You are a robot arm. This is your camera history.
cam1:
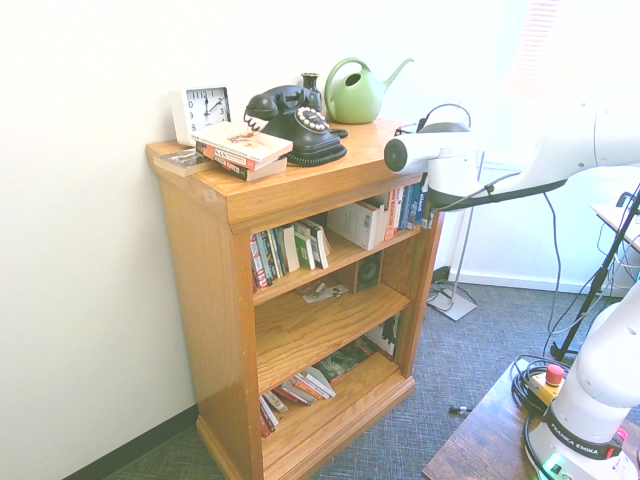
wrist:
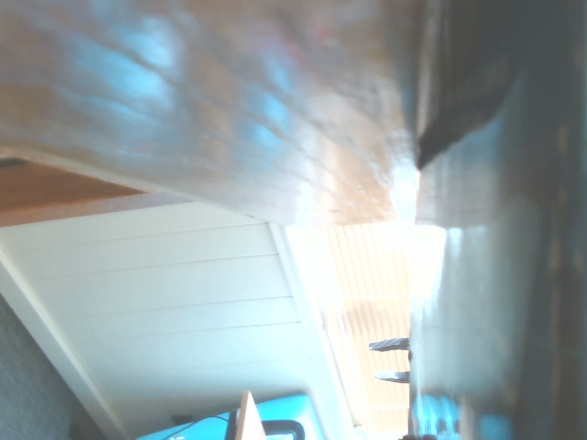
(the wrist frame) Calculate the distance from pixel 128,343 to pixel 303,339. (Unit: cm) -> 58 centimeters.
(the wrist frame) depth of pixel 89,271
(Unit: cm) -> 186 centimeters.
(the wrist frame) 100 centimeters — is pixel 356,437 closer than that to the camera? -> No.
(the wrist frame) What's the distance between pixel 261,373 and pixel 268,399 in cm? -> 13 centimeters.
